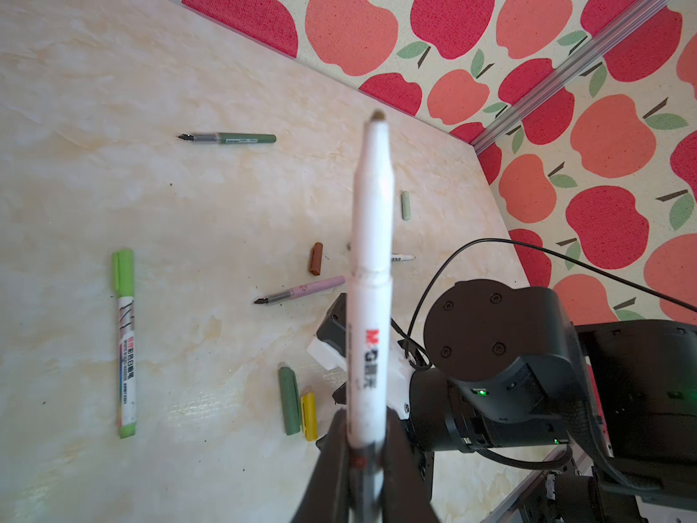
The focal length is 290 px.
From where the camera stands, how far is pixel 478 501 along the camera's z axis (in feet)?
1.263

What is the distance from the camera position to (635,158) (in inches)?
23.93

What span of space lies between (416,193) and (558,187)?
1.431ft

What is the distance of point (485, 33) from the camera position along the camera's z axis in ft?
1.973

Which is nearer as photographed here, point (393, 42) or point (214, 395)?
point (214, 395)

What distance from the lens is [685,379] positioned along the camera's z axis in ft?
0.479

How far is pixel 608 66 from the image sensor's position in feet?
2.130

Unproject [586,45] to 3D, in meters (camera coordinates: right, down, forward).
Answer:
(0.576, -0.486, 0.666)

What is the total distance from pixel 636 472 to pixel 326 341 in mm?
184

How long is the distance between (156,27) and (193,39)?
0.043 meters

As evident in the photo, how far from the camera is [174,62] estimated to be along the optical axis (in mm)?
380

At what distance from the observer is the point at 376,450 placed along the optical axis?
0.077m

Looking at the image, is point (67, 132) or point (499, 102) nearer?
point (67, 132)

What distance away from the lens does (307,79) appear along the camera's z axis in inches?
20.53

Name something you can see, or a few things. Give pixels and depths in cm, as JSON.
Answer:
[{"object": "held white pen", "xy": [370, 280], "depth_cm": 6.4}, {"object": "pink pen", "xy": [309, 288], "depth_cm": 35.4}]

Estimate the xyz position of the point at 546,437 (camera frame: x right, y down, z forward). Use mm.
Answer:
(124, 103, 179)

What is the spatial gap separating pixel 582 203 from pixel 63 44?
0.947m

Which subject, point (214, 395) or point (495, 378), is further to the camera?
point (214, 395)
